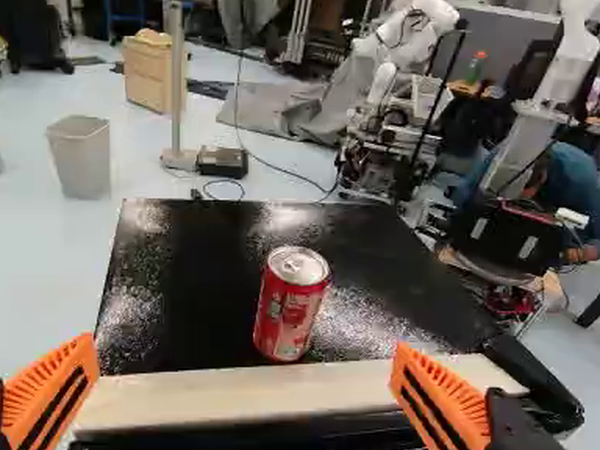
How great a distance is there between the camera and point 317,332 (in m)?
0.410

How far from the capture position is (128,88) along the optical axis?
3.476 m

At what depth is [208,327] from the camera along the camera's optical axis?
0.385 metres

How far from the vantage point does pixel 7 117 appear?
8.910 feet

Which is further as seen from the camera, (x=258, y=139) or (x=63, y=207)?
(x=258, y=139)

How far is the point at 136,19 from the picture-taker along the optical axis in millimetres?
5816

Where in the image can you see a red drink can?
(291, 302)

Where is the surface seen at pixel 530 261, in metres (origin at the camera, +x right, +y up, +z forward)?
(0.779, -0.133, 1.379)

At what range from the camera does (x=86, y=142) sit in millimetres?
1822

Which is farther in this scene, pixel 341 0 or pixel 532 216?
pixel 341 0

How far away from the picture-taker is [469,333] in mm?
450

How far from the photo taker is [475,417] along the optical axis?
13.2 cm

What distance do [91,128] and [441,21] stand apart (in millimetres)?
1854

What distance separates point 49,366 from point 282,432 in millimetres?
231

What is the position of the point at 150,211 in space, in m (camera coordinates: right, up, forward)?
(-0.232, 0.021, 0.555)

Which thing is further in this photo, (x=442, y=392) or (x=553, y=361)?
(x=553, y=361)

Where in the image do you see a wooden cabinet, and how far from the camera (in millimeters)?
(150,75), 3287 millimeters

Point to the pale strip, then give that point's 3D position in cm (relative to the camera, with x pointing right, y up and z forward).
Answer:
[236,400], at (-5.7, -16.0, 31.7)

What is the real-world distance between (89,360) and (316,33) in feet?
19.118

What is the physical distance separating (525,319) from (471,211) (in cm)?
50.2
